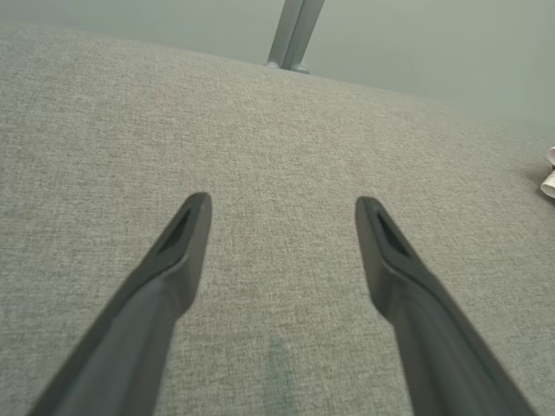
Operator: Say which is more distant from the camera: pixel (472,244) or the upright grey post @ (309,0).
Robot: upright grey post @ (309,0)
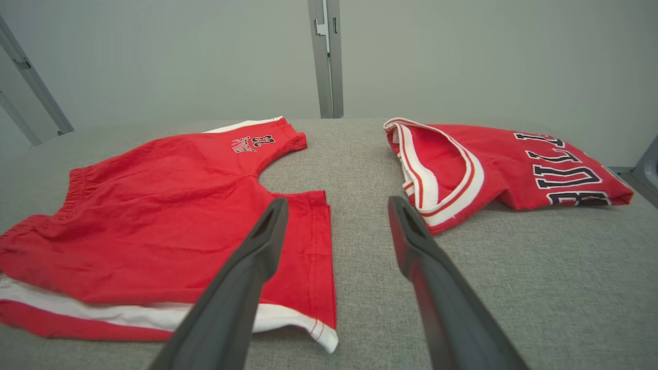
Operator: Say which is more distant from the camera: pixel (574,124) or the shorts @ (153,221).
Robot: pixel (574,124)
